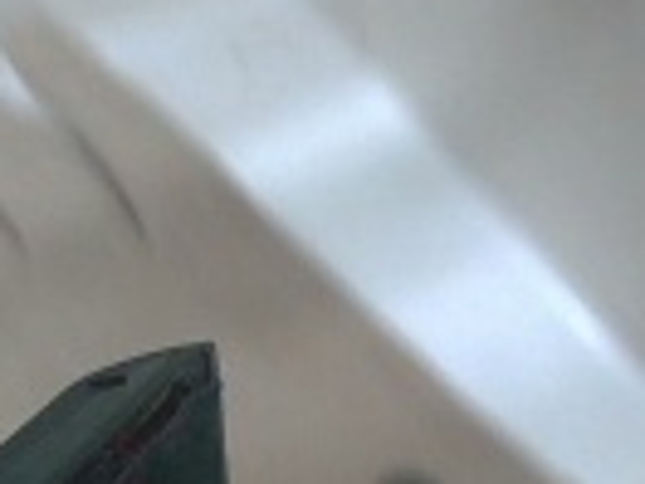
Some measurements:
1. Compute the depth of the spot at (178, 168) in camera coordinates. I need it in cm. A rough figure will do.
27 cm
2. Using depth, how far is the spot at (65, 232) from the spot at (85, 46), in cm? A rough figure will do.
6 cm
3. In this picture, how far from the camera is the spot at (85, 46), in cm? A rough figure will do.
30 cm
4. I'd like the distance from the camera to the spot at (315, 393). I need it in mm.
232 mm
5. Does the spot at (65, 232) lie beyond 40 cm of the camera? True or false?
false
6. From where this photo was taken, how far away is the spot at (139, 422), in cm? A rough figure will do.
9 cm
